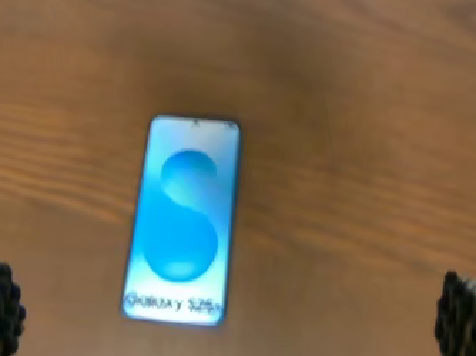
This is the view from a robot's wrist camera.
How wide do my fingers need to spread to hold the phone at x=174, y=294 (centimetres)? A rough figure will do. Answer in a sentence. It's about 7 centimeters across.
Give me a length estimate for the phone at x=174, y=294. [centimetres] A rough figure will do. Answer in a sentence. It's about 16 centimeters long.
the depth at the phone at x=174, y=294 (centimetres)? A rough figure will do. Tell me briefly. Roughly 33 centimeters.
